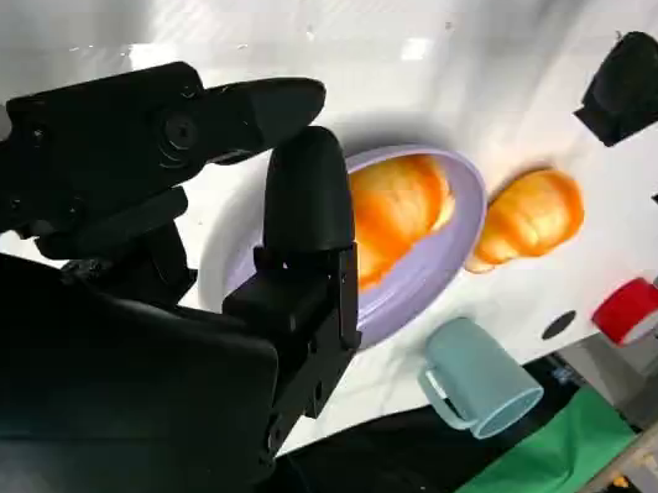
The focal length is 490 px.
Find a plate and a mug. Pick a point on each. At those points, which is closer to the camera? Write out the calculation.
Plate: at (435, 267), depth ≈ 37.2 cm
Mug: at (482, 379), depth ≈ 44.1 cm
Compare the depths: 37.2 < 44.1
Closer to the camera: plate
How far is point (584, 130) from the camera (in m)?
0.374
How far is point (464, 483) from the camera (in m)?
0.867
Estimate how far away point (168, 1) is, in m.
0.182
